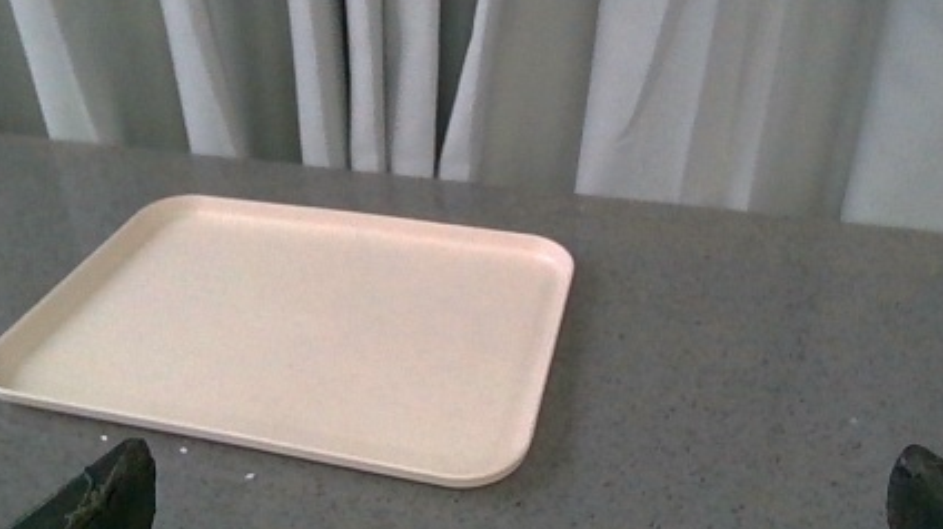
[request] The plate at (296, 330): how far in front of the fingers, along the direction the hand points?
A. 36 cm
B. 51 cm
[reply] A.
[request] Lateral offset, tool tip to the plate at (296, 330)?
A. right: 10 cm
B. left: 10 cm
[reply] B.
